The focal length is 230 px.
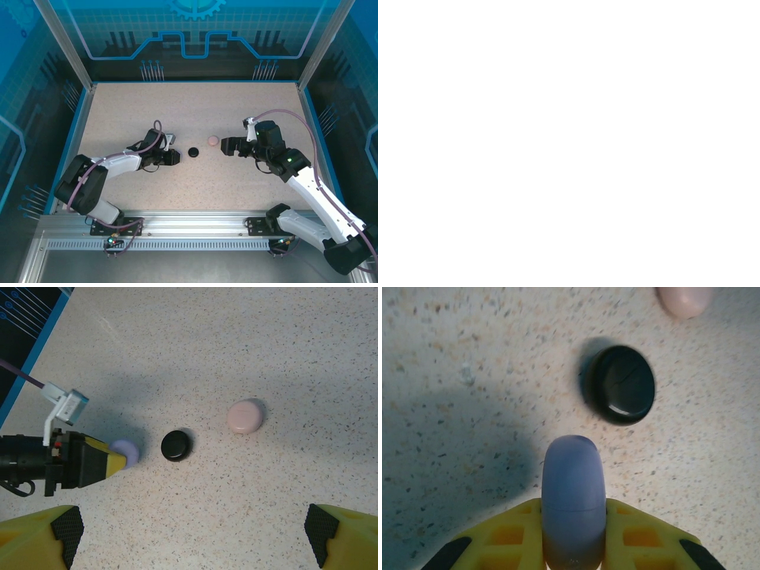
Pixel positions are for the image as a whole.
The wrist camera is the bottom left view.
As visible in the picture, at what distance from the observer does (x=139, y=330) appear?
50.9cm

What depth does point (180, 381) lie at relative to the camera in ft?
1.345

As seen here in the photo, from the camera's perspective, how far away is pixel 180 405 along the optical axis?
0.391 m

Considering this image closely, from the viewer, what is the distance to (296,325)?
1.165 feet

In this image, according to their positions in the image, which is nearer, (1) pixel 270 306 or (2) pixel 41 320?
(1) pixel 270 306

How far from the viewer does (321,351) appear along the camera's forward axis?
0.325m

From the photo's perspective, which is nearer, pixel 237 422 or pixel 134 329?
pixel 237 422

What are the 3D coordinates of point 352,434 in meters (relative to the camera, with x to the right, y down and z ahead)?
(0.195, 0.004, 0.274)

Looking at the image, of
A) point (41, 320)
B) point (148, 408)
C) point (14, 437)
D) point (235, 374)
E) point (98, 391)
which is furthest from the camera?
point (41, 320)

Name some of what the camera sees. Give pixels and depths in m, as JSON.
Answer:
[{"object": "pale pink rounded charging case", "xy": [245, 416], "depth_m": 0.317}]

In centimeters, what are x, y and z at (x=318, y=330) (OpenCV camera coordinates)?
(18.9, -14.8, 33.7)

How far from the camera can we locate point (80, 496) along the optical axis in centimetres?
41.2

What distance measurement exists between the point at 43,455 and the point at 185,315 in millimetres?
364

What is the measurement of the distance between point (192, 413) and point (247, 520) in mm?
179

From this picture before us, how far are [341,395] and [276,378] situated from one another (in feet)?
0.284

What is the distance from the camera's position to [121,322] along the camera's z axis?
548 mm

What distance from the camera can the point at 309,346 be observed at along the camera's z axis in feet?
1.098
